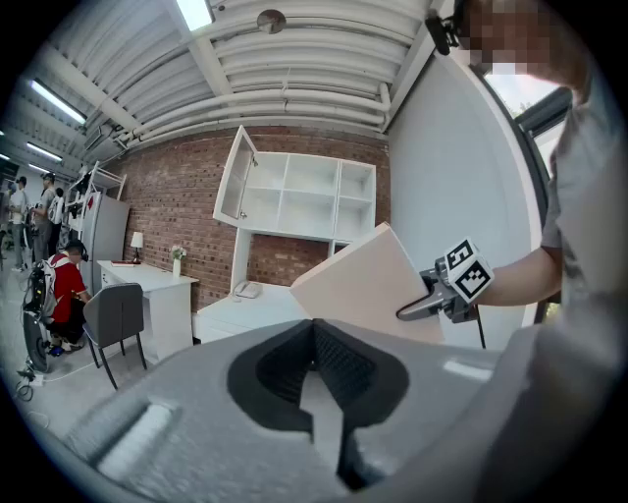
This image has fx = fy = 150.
1. Pixel 396,157 is how far from the camera?
1.28 m from the camera.
2. Could you tell me how far apart pixel 396,157 and pixel 280,311 really are?
It comes to 1.77 m.
3. Let me know the depth of pixel 246,278.
Approximately 1.30 m.
4. Guess how far pixel 280,311 is from the lens.
Pixel 280,311 sits about 0.89 m away.
5. Work out how far pixel 307,241 is from the camera's viewpoint.
About 1.33 m from the camera.
6. Checking: how far is pixel 192,218 from my camera right now?
About 1.30 m.
7. What's the depth of pixel 257,139 in this frame?
I'd estimate 1.37 m.
8. How far does the camera sit from pixel 427,241?
0.90 m or so.
